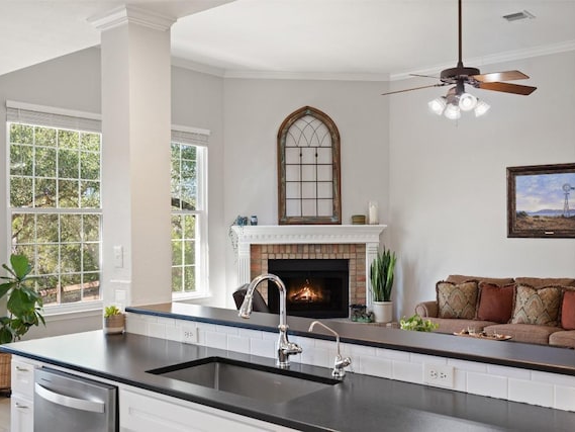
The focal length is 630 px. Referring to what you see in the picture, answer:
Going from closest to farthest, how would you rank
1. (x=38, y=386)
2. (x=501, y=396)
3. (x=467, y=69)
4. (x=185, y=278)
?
(x=501, y=396)
(x=38, y=386)
(x=467, y=69)
(x=185, y=278)

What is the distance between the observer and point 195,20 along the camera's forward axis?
562cm

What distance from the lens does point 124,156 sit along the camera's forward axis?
354 centimetres

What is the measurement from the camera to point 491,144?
22.9 ft

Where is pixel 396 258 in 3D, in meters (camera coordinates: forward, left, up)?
(7.69, -1.34, -0.52)

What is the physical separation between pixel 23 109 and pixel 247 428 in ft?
15.0

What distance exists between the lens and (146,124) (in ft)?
11.8

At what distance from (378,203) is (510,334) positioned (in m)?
2.44

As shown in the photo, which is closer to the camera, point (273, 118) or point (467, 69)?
point (467, 69)

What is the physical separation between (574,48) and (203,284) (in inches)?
187

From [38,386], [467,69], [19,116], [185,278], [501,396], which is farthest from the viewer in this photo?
[185,278]

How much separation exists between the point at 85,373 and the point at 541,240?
5345mm

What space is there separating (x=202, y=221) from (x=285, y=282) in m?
1.27

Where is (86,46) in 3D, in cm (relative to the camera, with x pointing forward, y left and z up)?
(422, 136, 114)

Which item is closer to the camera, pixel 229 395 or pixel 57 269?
pixel 229 395

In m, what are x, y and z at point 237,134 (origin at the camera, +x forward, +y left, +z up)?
(7.51, 0.59, 0.98)

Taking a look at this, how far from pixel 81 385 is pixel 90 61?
4340 mm

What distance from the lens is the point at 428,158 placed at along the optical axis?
24.4 feet

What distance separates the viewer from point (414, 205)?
7564mm

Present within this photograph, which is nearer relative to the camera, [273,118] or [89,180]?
[89,180]

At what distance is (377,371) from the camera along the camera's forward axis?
232 cm

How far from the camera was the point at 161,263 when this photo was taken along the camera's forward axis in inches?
145

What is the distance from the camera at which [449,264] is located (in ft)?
23.9
